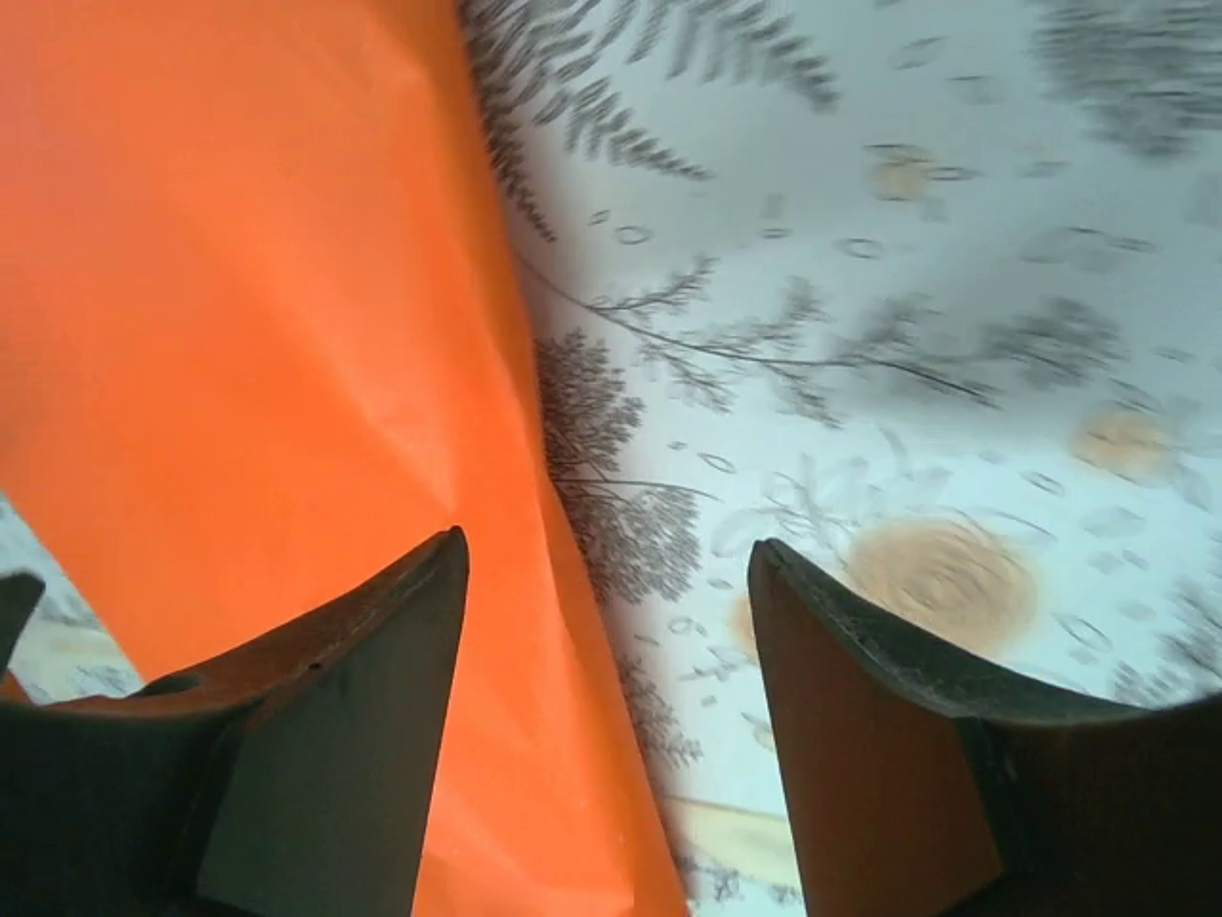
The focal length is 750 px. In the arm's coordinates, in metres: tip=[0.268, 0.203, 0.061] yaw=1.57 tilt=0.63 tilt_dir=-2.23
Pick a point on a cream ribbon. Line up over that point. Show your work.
Cream ribbon: at (749, 841)
Where the gripper would land: (712, 446)
Offset right in the image ≈ 0.022 m
Offset up in the image ≈ -0.143 m
Image right, in the arm's axes = (cos(yaw), sin(yaw)) = (cos(1.57), sin(1.57)) = (0.001, 1.000)
Image up, in the arm's axes = (-sin(yaw), cos(yaw)) = (-1.000, 0.001)
Move = offset right * image right + offset up * image up = 0.022 * (0.001, 1.000) + (-0.143) * (-1.000, 0.001) = (0.143, 0.022) m
New position = tip + move = (0.268, 0.203) + (0.143, 0.022) = (0.411, 0.225) m
Length of the move = sqrt(0.143^2 + 0.022^2) = 0.145 m
Already lined up (within 0.02 m)? 0.145 >= 0.02, so no
